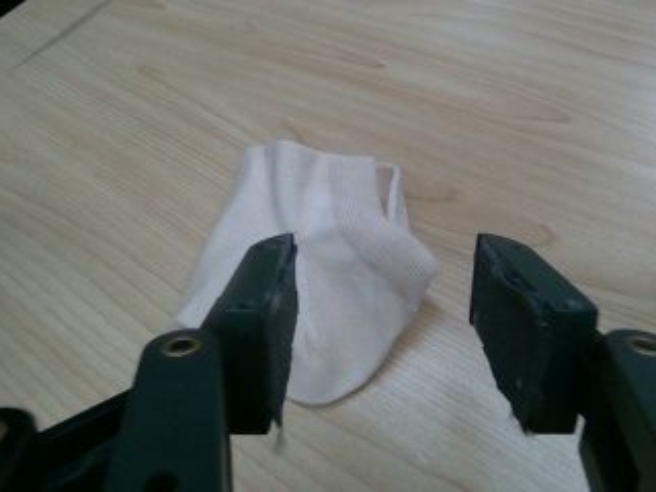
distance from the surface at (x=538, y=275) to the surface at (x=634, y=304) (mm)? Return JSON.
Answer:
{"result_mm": 101}
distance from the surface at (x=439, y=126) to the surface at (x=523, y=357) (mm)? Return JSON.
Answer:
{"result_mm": 155}
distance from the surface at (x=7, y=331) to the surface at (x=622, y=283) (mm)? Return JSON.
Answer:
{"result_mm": 249}
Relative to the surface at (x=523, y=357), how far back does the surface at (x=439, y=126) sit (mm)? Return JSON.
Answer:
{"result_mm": 134}
